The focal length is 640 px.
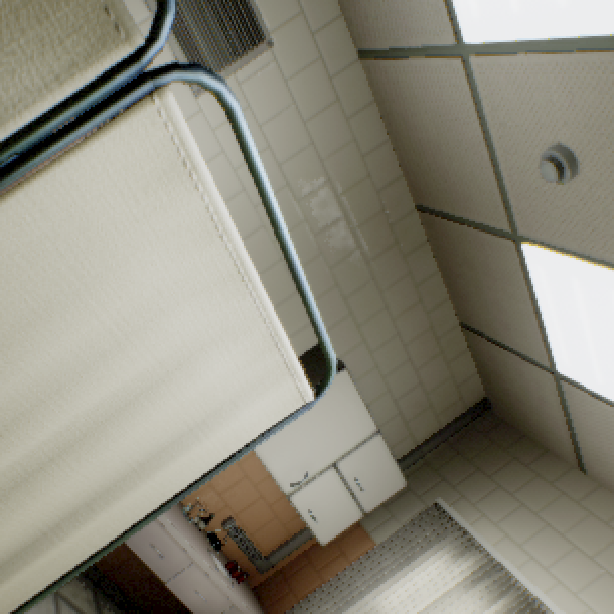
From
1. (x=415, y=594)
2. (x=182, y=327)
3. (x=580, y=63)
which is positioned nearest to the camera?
(x=182, y=327)

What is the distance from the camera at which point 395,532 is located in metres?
4.67

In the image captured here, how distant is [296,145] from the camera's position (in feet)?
13.2

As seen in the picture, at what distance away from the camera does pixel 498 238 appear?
3.79 m

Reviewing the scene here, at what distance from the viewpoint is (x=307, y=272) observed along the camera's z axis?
14.1 feet

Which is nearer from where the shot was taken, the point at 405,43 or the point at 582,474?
the point at 405,43

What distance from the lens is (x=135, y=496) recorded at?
143 centimetres

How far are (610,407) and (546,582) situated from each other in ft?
4.02

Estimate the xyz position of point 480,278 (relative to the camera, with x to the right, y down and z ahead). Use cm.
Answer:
(108, -15, 424)

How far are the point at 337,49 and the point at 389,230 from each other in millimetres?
1142

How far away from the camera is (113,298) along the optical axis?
3.63 feet

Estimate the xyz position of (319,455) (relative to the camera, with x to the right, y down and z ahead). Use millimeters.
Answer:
(73, 1020, 4262)

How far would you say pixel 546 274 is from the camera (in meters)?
3.57

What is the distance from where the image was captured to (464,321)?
15.9 ft

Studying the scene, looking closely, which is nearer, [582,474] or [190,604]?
[190,604]

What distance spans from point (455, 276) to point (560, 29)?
209 cm

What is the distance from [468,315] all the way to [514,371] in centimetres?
51

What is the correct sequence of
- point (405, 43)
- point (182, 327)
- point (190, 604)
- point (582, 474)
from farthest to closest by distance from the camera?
1. point (582, 474)
2. point (190, 604)
3. point (405, 43)
4. point (182, 327)

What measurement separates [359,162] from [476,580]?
2808mm

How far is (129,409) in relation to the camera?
1261 mm

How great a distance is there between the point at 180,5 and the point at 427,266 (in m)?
2.27

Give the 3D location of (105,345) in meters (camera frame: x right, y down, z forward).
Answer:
(-0.37, 0.07, 1.15)

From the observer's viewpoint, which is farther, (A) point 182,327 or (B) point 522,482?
(B) point 522,482
